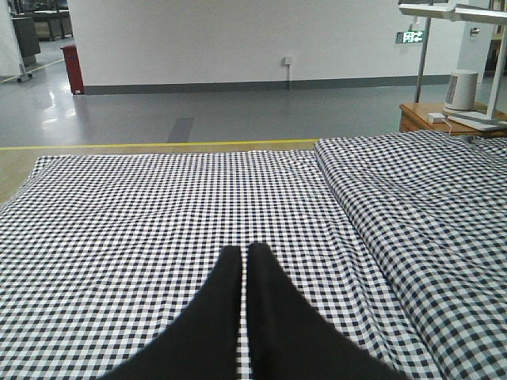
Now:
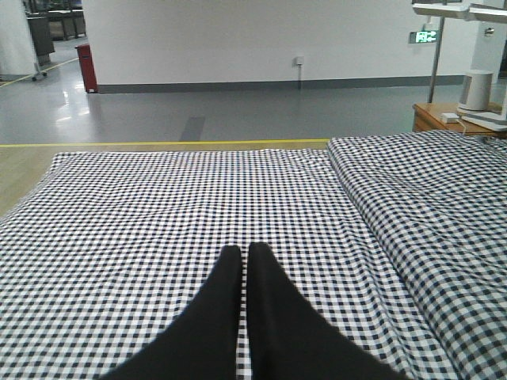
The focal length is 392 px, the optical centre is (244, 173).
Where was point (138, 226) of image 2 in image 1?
[122, 231]
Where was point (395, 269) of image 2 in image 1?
[382, 272]
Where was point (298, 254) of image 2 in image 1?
[284, 258]
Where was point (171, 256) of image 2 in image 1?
[155, 261]
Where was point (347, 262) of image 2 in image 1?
[334, 265]
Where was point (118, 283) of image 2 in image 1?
[100, 291]
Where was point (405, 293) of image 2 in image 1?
[392, 296]
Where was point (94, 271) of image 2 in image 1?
[75, 279]
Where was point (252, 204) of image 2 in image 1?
[238, 207]
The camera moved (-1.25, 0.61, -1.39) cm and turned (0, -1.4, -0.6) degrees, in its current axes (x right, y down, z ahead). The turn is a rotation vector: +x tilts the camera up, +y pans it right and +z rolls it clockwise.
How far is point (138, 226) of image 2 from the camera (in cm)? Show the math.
Match in image 1: (122, 231)
Lens distortion: small
Without the rotation = (122, 231) rotated by (0, 1.4, 0.6) degrees = (132, 229)
Shift in x = 132 − 138 = -6 px, too small to triangulate
Depth ≈ 101.1 cm
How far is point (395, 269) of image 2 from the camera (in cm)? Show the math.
Match in image 1: (382, 272)
Lens distortion: small
Without the rotation = (382, 272) rotated by (0, 1.4, 0.6) degrees = (392, 274)
Shift in y = 274 − 269 = 5 px, too small to triangulate
Depth ≈ 81.6 cm
